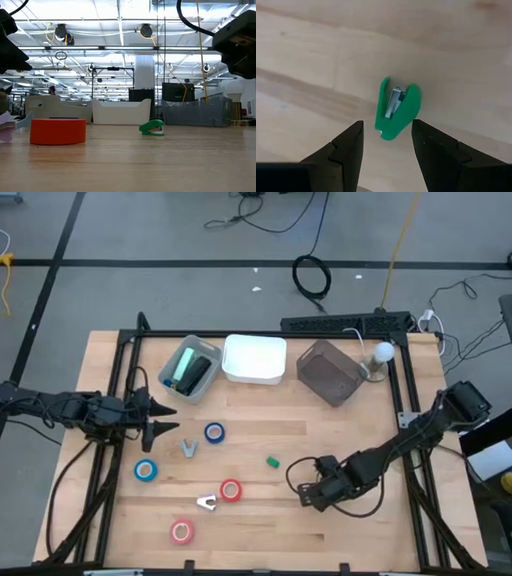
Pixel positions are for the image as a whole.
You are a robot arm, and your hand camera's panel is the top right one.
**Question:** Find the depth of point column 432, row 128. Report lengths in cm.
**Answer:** Around 9.2cm

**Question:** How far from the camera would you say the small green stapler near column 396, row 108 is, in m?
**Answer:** Around 0.114m

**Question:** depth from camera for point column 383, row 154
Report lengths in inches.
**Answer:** Around 5.7in

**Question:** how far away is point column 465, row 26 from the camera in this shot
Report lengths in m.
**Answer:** Around 0.097m

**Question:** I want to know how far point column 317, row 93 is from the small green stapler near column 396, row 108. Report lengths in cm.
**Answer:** Around 6.6cm

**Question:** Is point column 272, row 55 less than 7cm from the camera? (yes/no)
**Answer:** No

